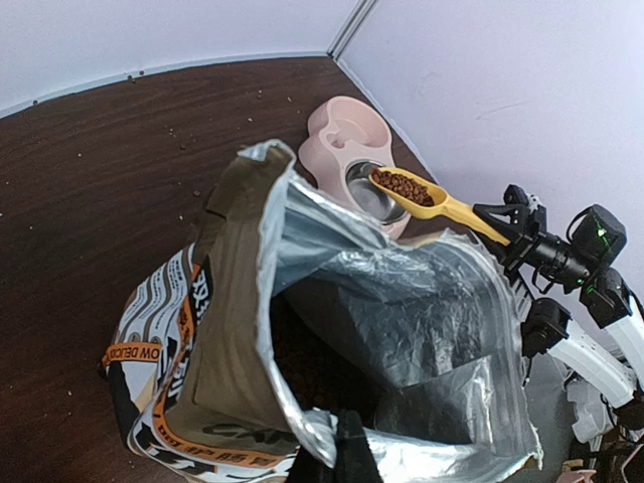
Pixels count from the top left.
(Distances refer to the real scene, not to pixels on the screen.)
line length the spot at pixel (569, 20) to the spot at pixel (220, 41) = 658 mm.
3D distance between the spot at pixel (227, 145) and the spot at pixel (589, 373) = 702 mm.
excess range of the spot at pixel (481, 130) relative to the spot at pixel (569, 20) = 228 mm.
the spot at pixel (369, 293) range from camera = 191 mm.
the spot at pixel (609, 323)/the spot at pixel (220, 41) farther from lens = The spot at pixel (220, 41).
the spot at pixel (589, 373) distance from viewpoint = 433 mm.
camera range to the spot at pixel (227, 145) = 486 mm.
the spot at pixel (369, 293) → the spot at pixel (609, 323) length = 440 mm.
